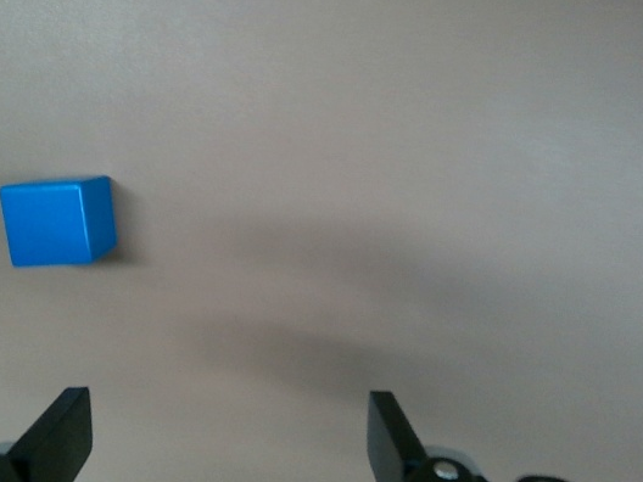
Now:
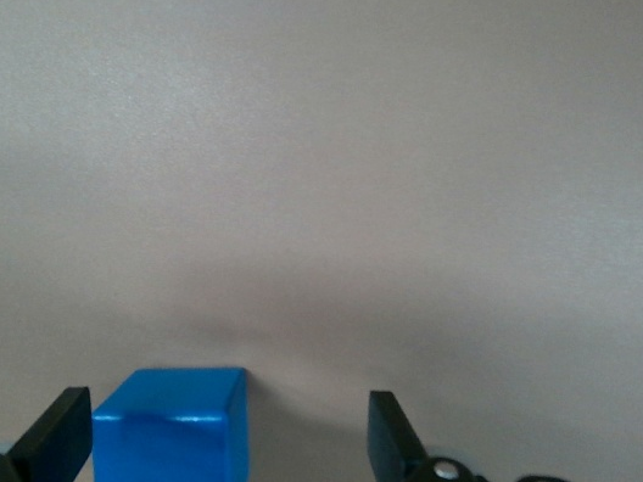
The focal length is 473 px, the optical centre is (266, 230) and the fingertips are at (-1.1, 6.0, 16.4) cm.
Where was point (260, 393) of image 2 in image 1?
[125, 197]
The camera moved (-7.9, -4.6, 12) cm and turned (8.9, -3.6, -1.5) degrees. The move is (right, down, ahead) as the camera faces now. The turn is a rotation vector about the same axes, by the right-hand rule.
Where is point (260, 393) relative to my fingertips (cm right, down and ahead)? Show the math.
Match in image 1: (125, 197)
Lens distortion: small
Corrected for the turn = (125, 197) rotated by (-8.9, 3.6, 1.5) degrees = (157, 267)
Disparity in y = 267 - 393 = -126 px
Pixels from centre = 267 - 230 = 37 px
Depth = (focal length × move down - pixels from centre × move ahead) / disparity = (473 × (-4.6) - 37 × 12) / (-126) = (-2175.8 - 444) / (-126) = -2619.8 / (-126) = 20.8 cm
Right of the camera = (x - centre x) × depth / focal length = (260 - 266) × 20.8 / 473 = -0.3 cm
Down from the camera = (y - centre y) × depth / focal length = (393 - 230) × 20.8 / 473 = 7.2 cm
Offset = (right, down, depth) - fingertips = (-0.3, 7.2, 20.8) - (-1.1, 6.0, 16.4) = (0.8, 1.2, 4.4) cm
Between the fingers? no
